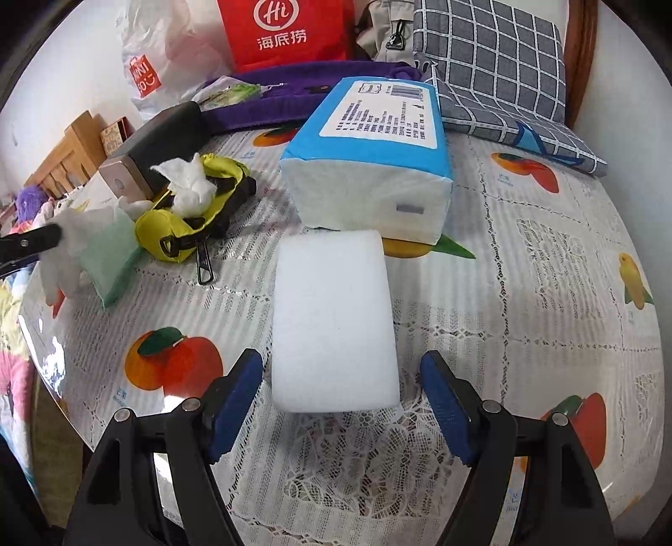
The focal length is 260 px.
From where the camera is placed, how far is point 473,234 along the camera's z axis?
0.15 meters

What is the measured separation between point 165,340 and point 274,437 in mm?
91

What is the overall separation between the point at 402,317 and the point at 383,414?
5.0 centimetres

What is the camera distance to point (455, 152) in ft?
0.67

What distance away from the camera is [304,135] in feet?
0.41

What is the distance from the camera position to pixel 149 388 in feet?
0.38

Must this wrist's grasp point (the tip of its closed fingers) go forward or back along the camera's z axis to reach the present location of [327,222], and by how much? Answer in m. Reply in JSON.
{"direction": "forward", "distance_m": 0.026}

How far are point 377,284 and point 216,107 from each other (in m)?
0.30

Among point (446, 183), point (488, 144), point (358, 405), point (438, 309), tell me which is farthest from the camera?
point (488, 144)

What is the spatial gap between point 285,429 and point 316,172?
12.7cm

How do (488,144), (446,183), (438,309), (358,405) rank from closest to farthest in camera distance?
(358,405)
(446,183)
(438,309)
(488,144)

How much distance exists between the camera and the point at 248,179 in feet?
0.59

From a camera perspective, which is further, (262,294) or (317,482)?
(262,294)

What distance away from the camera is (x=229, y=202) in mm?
162

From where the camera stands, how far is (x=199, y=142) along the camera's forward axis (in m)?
0.24

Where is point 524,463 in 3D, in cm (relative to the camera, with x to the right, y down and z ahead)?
(9.5, 9.2, 8.5)

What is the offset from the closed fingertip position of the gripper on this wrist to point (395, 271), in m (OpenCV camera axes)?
(0.029, -0.044, 0.014)

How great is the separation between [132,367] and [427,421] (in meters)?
0.18

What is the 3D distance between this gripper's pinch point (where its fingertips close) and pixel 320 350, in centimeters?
3.4

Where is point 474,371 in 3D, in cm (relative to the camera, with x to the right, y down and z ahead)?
(6.7, 4.3, 11.3)

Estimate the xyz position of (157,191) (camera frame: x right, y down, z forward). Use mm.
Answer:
(-196, -100, 210)

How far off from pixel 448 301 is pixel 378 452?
8.6cm

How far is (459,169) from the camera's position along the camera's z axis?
0.19m

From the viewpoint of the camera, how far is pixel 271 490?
91 mm

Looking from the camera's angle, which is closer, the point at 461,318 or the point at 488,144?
the point at 461,318

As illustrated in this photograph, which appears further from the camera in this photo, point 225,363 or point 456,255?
point 456,255

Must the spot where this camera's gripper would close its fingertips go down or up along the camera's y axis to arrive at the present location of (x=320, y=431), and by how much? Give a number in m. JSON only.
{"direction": "down", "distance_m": 0.031}
